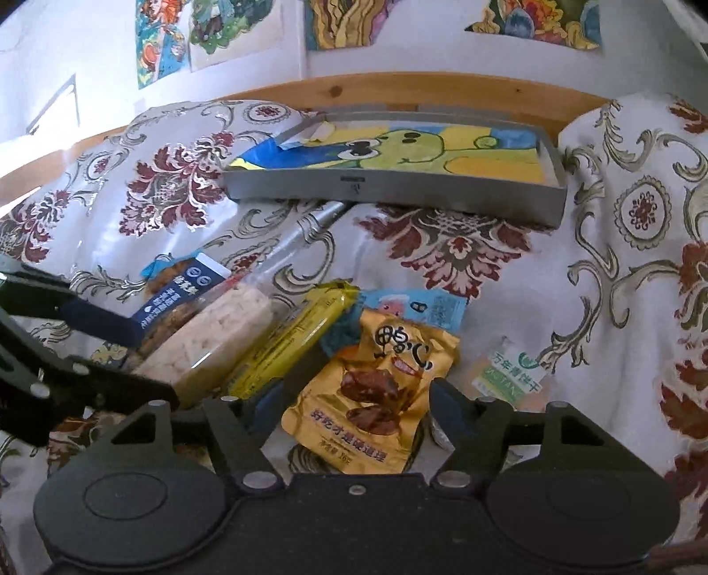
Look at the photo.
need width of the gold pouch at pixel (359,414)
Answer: 5.6 centimetres
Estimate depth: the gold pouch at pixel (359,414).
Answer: 15.5 centimetres
